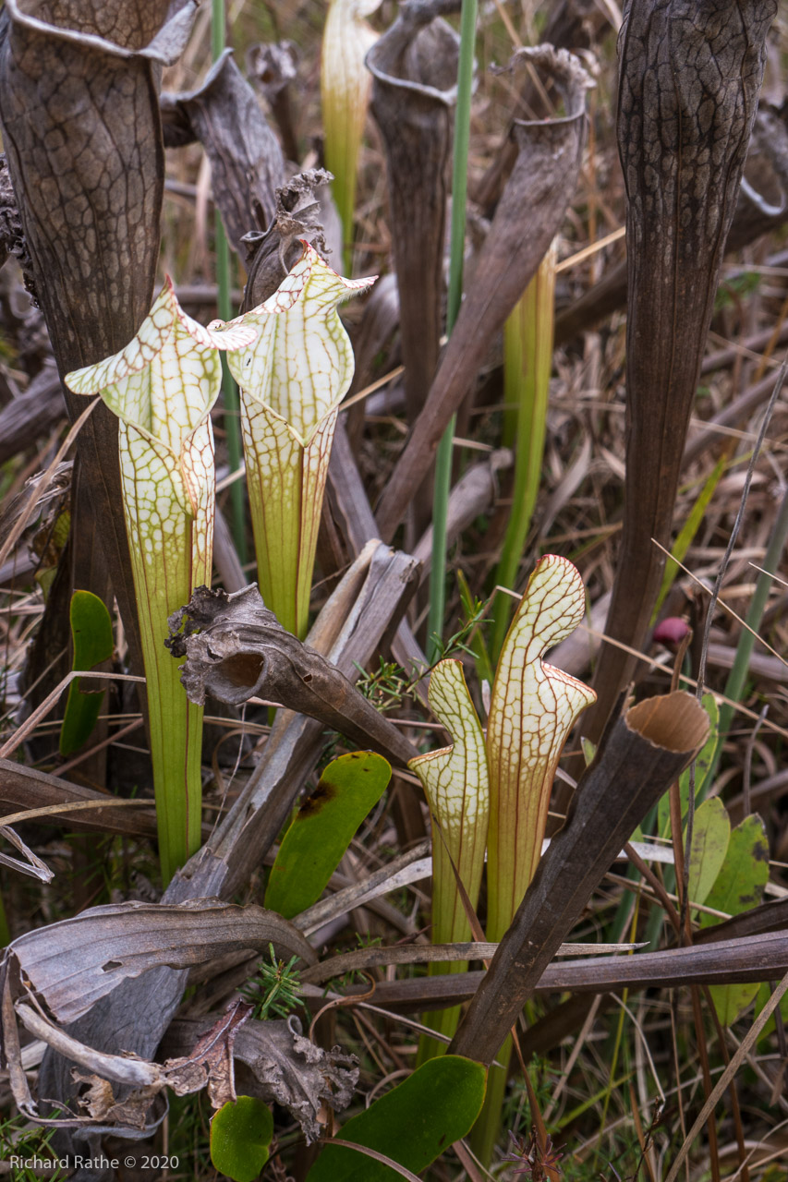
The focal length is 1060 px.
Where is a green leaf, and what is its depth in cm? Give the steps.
Pixel: (738, 898)
Endpoints: (724, 1024), (753, 814)
Apparent size = sqrt((753 - 724)^2 + (1024 - 814)^2) = 212 px
Real size ≈ 9.9 cm
Distance from the camera = focal length * real size / apparent size = 1060 * 9.9 / 212 = 49.5 cm
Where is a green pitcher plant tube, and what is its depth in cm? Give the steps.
Pixel: (526, 763)
Endpoints: (483, 1160), (554, 554)
Apparent size = sqrt((554 - 483)^2 + (1160 - 554)^2) = 610 px
Real size ≈ 22.0 cm
Distance from the camera = focal length * real size / apparent size = 1060 * 22.0 / 610 = 38.2 cm
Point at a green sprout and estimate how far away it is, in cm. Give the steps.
Pixel: (273, 988)
Endpoints: (262, 1020), (291, 957)
Apparent size = sqrt((291 - 262)^2 + (1020 - 957)^2) = 69 px
Real size ≈ 2.6 cm
Distance from the camera = focal length * real size / apparent size = 1060 * 2.6 / 69 = 39.9 cm
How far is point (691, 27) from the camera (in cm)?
35.6
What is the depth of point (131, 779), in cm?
51.5
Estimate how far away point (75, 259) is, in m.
0.355
